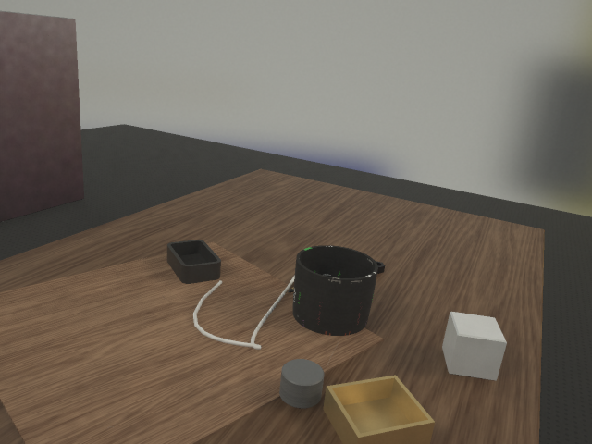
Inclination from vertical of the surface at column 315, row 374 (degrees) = 90
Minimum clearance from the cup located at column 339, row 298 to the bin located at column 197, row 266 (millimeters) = 111
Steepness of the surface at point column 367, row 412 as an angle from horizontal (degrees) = 0
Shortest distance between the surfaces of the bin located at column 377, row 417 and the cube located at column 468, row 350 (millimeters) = 78
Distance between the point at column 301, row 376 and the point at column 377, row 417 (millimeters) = 74
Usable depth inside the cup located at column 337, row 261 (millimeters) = 63
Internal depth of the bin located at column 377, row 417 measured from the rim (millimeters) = 21
